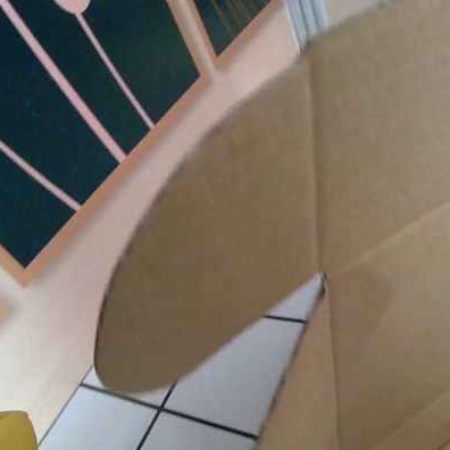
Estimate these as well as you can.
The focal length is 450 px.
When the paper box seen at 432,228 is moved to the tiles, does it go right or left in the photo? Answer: left
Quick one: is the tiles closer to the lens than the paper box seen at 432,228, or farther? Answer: farther
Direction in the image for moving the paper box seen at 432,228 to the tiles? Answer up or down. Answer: down
